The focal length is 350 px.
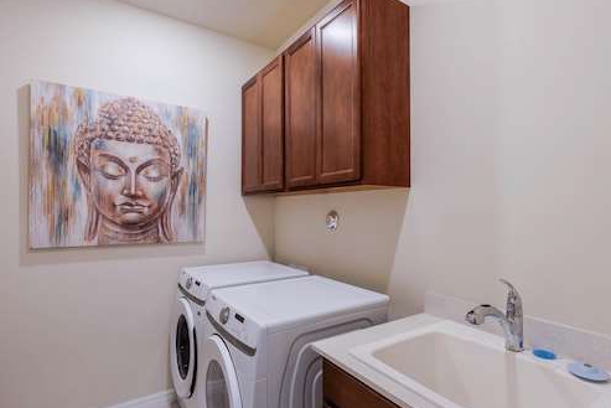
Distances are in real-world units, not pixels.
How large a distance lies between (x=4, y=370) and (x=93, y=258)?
0.68m

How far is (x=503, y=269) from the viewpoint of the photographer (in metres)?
1.24

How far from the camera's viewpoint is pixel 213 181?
2.64m

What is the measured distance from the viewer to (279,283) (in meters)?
2.02

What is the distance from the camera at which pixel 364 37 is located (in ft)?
4.75

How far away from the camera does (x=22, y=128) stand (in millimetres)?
2072

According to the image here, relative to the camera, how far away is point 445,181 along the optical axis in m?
1.45

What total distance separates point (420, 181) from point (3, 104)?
2.27 meters

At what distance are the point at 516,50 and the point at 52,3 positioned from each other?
2518 mm

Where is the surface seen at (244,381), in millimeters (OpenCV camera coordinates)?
(-207, 625, 1305)

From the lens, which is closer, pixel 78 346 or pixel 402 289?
pixel 402 289

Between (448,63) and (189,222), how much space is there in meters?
1.93

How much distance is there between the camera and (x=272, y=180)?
7.31 ft

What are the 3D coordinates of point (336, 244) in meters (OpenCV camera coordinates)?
(0.20, 0.25, 2.16)

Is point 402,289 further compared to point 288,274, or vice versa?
point 288,274

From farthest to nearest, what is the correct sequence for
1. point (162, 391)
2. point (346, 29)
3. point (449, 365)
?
point (162, 391), point (346, 29), point (449, 365)

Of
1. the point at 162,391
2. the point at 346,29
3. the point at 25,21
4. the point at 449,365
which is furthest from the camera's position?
the point at 162,391

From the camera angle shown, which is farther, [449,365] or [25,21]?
[25,21]

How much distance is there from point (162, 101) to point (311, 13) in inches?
46.8

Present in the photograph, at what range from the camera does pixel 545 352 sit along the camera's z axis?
1.07m

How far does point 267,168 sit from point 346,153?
867mm

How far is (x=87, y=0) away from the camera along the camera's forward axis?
220 centimetres

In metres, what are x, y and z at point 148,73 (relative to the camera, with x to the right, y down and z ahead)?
(-1.05, -0.88, 2.39)
